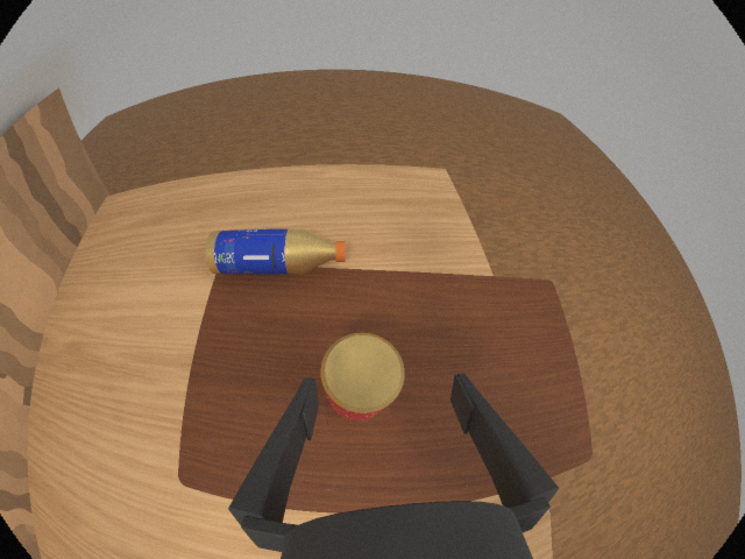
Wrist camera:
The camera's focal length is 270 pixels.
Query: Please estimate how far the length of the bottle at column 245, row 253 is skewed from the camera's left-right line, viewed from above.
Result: 3°
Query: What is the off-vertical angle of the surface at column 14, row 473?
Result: 0°
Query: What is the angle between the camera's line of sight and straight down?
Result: 33°
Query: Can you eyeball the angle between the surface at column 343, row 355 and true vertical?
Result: 90°
